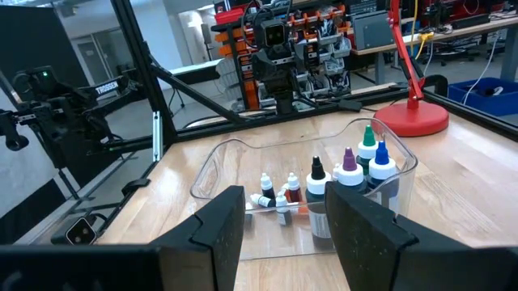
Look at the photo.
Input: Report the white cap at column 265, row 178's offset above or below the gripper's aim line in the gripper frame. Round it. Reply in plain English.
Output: The up/down move of the end effector in its own frame that lines it up with the white cap at column 265, row 178 is 5 inches down.
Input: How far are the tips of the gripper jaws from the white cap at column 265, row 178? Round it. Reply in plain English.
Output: From the fingertips, the distance to the white cap at column 265, row 178 comes to 12 inches.
